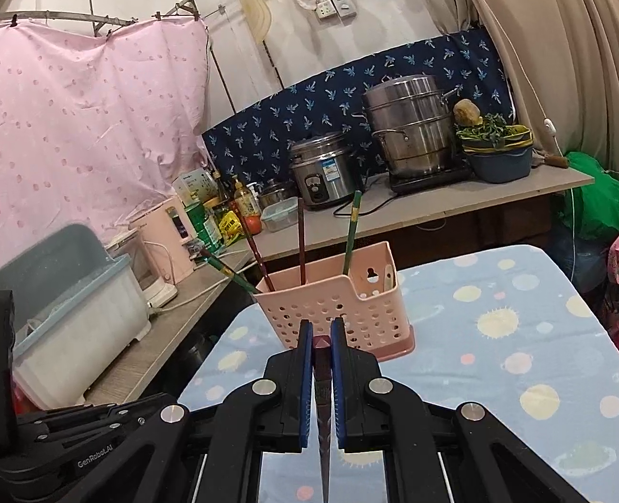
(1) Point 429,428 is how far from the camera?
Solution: roughly 5 cm
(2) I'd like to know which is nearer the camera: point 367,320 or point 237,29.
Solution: point 367,320
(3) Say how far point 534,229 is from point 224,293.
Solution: roughly 99 cm
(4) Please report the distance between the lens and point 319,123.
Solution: roughly 123 cm
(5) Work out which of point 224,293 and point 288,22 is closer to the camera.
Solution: point 224,293
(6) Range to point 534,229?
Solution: roughly 75 cm
